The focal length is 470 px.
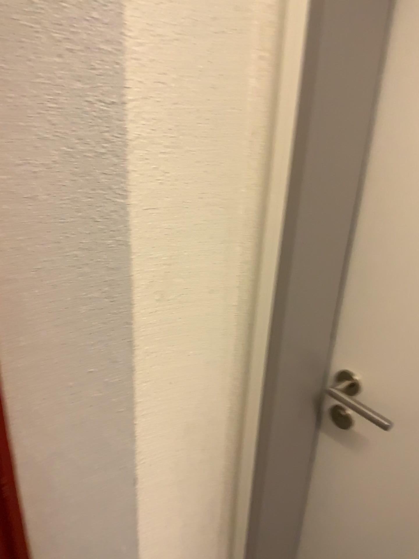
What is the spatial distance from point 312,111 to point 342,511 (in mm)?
844

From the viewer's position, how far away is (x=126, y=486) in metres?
0.74

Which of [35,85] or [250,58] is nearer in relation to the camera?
[35,85]

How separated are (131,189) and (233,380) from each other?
0.53 m

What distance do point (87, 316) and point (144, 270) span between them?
10 cm

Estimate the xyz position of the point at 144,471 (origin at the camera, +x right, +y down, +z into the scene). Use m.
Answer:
(-0.10, 0.32, 0.74)

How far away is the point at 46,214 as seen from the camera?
2.11 ft

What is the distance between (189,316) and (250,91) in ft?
1.22

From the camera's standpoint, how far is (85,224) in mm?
595

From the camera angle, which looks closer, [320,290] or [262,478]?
[320,290]

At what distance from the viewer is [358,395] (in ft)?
2.98

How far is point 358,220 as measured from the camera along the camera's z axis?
32.2 inches

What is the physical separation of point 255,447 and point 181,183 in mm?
574

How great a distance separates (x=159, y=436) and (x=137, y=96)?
54 cm

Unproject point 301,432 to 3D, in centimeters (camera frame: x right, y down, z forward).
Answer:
(20, 34, 100)

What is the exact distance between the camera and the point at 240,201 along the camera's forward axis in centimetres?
80

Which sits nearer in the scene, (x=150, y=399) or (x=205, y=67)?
(x=205, y=67)

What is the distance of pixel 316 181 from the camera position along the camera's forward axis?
75 centimetres

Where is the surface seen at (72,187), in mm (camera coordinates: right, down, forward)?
(-174, -109, 591)

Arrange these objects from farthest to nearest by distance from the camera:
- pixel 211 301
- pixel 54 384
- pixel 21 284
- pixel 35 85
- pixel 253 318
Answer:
pixel 253 318 → pixel 211 301 → pixel 54 384 → pixel 21 284 → pixel 35 85

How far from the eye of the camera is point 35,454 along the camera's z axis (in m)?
0.88

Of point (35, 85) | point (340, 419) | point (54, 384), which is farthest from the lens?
point (340, 419)

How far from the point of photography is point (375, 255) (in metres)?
0.82
